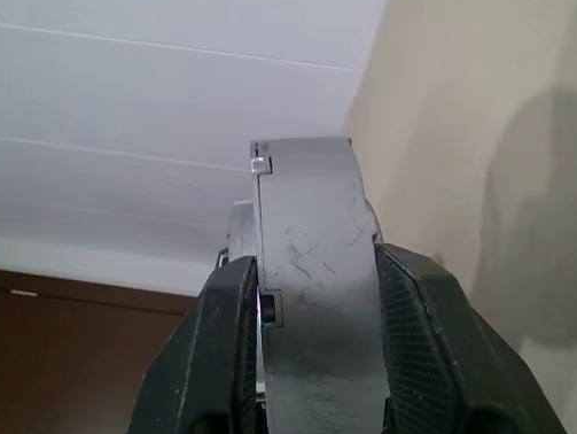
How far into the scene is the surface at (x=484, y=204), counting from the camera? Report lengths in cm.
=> Around 20.9 cm.
